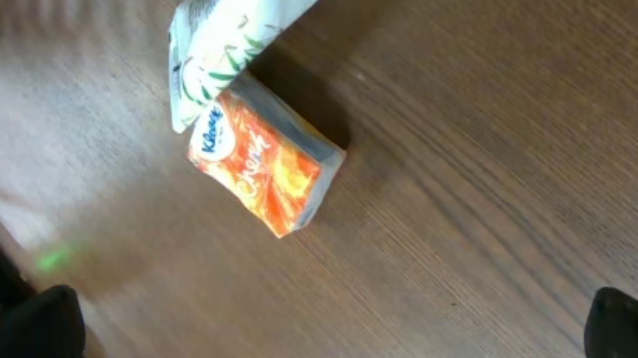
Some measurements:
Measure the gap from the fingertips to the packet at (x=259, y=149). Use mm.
The gap is 147 millimetres.
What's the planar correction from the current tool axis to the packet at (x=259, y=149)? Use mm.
Move the gripper 33 millimetres left and 34 millimetres down.
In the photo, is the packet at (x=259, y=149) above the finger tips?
Yes.
